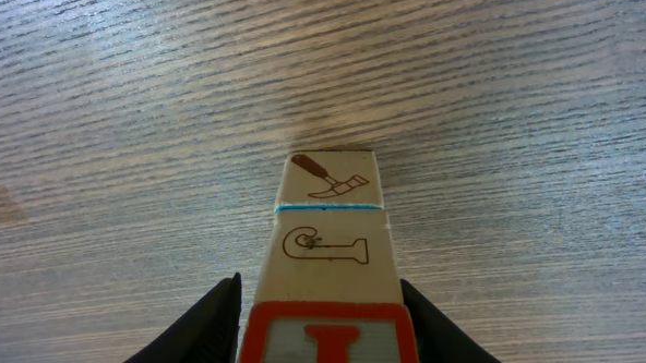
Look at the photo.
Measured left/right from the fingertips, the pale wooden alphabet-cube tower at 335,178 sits 6 millimetres to the right.
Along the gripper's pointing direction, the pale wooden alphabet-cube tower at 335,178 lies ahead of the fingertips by 23 millimetres.
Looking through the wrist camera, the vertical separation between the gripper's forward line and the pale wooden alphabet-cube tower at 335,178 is 23 millimetres up.
